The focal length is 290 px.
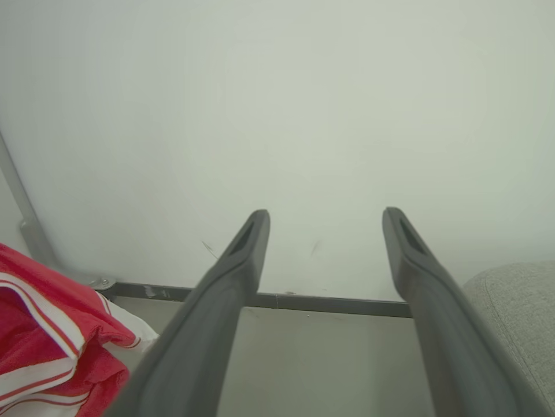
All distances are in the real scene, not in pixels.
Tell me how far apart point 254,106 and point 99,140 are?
1.252ft

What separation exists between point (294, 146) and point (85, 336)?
450mm

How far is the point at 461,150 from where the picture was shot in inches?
19.63

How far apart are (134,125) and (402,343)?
78.0 cm

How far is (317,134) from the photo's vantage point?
1.841 feet

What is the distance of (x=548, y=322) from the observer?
228 millimetres

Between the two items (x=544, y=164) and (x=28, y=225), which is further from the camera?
(x=28, y=225)

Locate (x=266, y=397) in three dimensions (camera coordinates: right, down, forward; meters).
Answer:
(-0.022, 0.382, 0.556)

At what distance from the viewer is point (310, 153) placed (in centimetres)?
58.1

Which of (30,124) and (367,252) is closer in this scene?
(367,252)

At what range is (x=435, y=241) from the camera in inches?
23.08

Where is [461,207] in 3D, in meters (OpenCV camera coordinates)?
(0.375, -0.004, 0.541)

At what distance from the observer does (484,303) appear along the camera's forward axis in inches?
11.35

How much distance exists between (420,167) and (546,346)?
0.381 metres

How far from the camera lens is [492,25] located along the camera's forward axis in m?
0.411

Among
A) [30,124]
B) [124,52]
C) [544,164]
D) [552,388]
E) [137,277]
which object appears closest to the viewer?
[552,388]

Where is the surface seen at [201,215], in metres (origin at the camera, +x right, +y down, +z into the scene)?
(-0.179, 0.018, 0.715)

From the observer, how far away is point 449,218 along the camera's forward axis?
0.557 metres

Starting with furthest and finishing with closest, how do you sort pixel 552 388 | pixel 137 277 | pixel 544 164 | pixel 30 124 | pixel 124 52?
pixel 137 277, pixel 30 124, pixel 124 52, pixel 544 164, pixel 552 388

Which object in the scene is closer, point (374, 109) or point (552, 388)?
point (552, 388)

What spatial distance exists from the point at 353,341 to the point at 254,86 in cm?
60.0

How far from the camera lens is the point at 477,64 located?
438mm

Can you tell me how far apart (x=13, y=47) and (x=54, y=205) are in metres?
0.369
